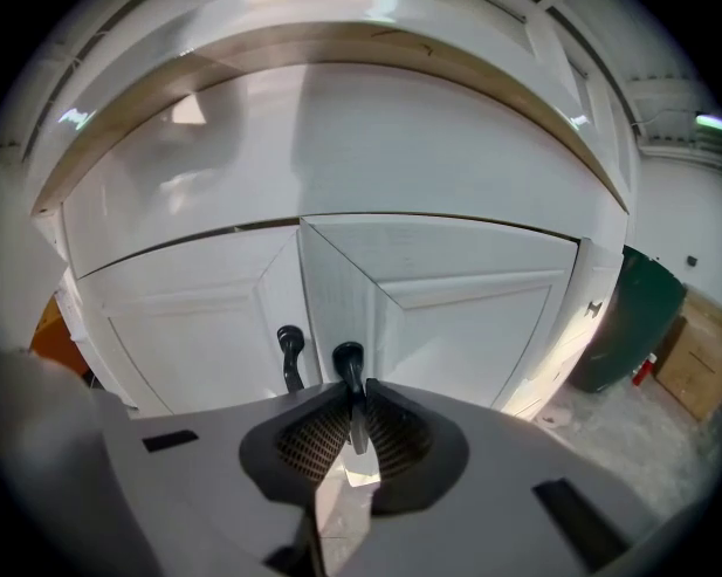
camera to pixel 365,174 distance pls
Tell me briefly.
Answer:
Pixel 365,174 sits 3.3 in from the camera.
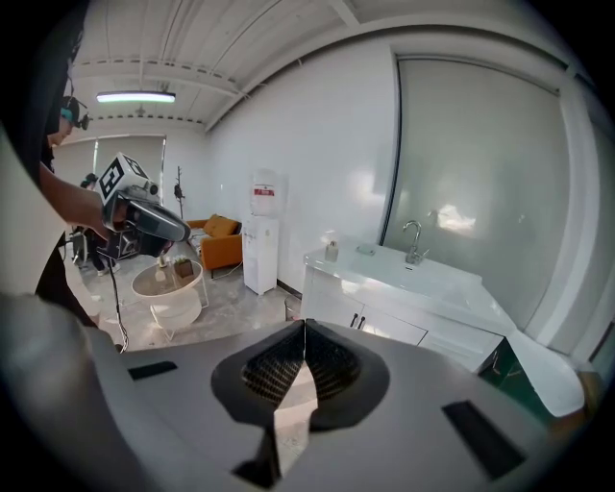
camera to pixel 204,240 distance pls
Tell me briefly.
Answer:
Pixel 204,240 sits 57.9 in from the camera.
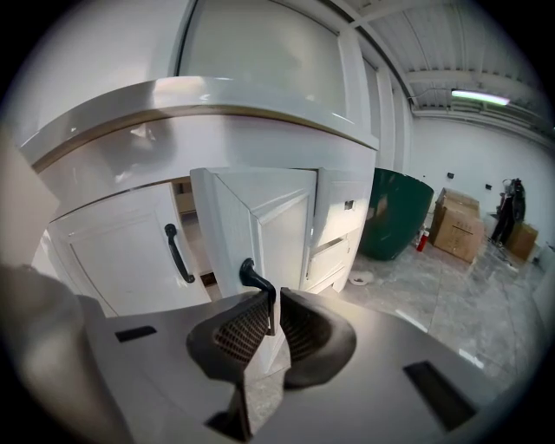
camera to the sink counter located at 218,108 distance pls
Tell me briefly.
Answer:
The sink counter located at 218,108 sits 5.5 in from the camera.
